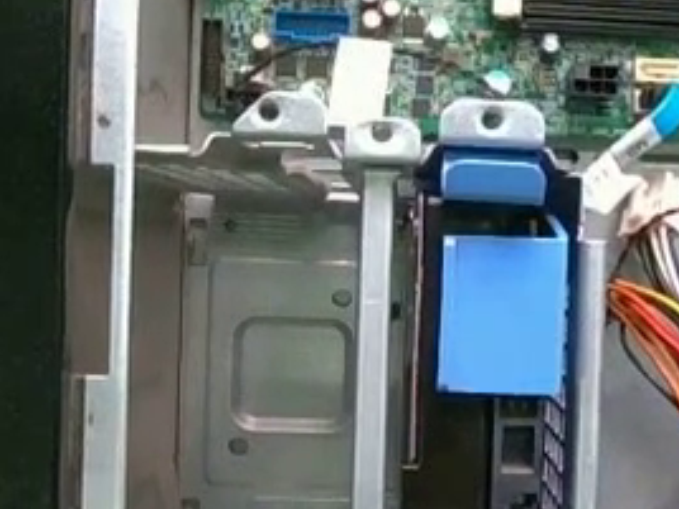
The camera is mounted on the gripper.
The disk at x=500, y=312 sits 162 millimeters from the camera.
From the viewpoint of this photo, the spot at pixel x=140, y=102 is 260 millimeters away.
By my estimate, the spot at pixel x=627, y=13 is 291 millimeters from the camera.
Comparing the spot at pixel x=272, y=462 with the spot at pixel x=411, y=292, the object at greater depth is the spot at pixel x=272, y=462.
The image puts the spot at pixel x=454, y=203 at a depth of 165 millimeters.
